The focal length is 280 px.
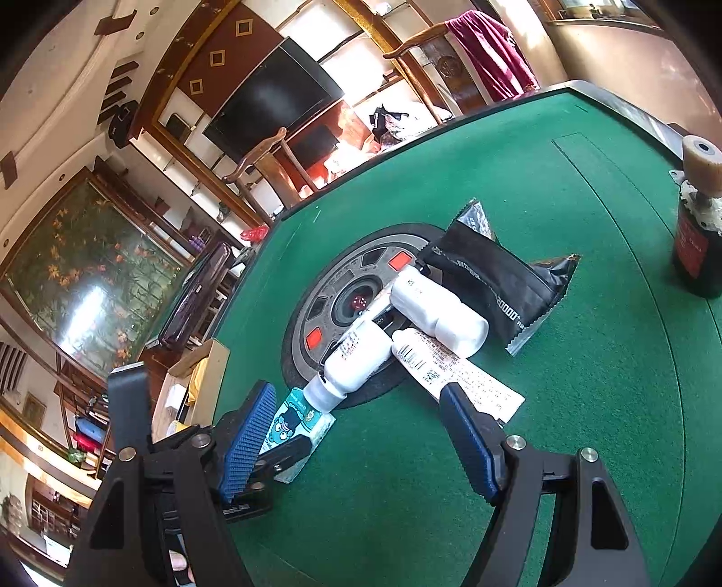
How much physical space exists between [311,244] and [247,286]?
0.661ft

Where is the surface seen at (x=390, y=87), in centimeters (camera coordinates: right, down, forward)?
(24.3, -162.2, 150.4)

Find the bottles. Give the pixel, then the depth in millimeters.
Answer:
(361, 357), 197 millimeters

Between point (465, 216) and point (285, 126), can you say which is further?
point (285, 126)

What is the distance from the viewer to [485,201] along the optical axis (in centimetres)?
25.1

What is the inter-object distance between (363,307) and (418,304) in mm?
95

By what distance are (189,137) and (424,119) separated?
2284 millimetres

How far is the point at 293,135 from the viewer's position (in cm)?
189.5

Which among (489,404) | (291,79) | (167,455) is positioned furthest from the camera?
(291,79)

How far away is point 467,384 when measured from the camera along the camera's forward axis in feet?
0.504

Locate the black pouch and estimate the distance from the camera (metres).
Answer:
(492,276), 0.157 metres

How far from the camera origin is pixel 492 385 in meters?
0.145

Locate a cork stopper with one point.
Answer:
(704,167)

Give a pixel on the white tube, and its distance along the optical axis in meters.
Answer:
(456, 368), 0.163 meters

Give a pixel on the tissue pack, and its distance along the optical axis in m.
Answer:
[307, 420], 0.207 m

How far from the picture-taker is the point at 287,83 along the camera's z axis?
4.855 ft

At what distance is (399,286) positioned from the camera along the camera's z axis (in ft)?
0.674

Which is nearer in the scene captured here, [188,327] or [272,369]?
[272,369]

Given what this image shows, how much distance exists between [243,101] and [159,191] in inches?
72.45

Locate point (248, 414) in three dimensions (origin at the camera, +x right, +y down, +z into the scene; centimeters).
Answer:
(-3.8, 3.6, 8.7)

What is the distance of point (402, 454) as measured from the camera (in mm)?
161

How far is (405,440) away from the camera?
16.6 cm
